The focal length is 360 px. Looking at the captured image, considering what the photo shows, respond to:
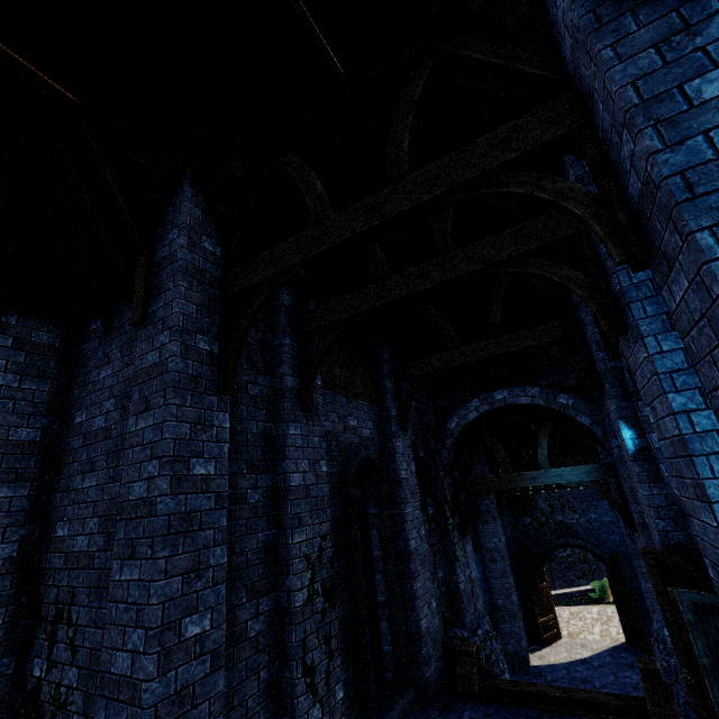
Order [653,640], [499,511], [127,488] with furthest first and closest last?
1. [499,511]
2. [653,640]
3. [127,488]

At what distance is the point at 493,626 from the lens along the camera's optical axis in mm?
14680

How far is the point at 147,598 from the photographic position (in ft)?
10.9

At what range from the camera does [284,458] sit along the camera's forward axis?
5.30 m

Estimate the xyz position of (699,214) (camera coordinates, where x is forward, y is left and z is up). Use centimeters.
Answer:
(191, -180, 77)

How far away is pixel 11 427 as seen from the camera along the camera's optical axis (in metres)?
5.21

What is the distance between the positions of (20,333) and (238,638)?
5.50 meters

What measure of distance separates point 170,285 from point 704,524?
6.04 meters

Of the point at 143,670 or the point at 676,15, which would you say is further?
the point at 143,670

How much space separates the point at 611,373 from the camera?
6738 millimetres

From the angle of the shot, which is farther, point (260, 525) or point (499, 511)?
point (499, 511)

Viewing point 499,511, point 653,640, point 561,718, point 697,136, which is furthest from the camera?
point 499,511

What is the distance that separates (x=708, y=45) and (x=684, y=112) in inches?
17.2

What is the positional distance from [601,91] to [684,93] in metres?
0.59

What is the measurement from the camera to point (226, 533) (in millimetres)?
4086

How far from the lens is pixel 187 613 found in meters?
3.47

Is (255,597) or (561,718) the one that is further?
(561,718)

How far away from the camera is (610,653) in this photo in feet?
46.3

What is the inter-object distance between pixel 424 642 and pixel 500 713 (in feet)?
5.26

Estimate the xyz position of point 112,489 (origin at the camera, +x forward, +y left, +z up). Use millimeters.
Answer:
(4531, 3108, -1635)

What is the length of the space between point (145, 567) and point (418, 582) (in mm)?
6110

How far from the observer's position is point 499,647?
10.2 meters

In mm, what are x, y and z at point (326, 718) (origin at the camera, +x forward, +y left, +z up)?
(4602, 424, -4594)
